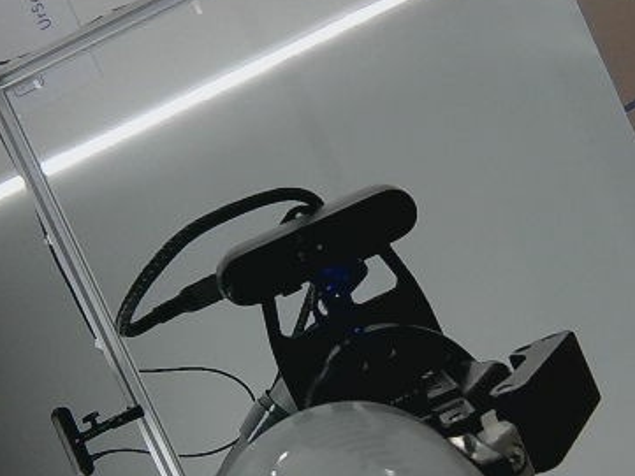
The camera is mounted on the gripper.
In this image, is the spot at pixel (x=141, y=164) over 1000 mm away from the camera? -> Yes
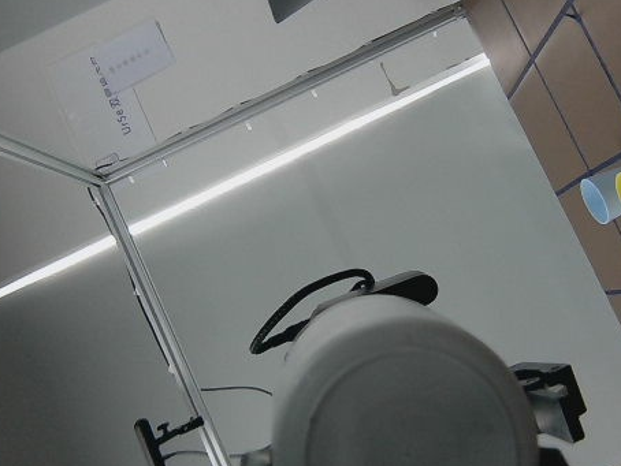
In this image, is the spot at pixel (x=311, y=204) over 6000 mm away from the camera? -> No
